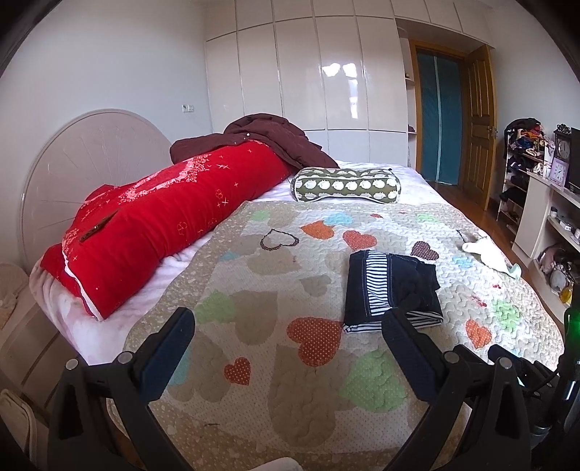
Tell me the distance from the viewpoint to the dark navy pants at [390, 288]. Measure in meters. Roughly 0.327 meters.
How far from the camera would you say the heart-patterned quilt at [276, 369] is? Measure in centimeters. Roughly 27.5 centimeters.
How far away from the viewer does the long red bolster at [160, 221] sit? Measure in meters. Roughly 0.491 meters.
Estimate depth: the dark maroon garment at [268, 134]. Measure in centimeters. Roughly 94.3 centimeters.
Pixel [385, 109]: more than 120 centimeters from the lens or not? Yes.
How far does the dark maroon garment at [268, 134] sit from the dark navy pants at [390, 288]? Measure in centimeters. Roughly 88.3 centimeters.
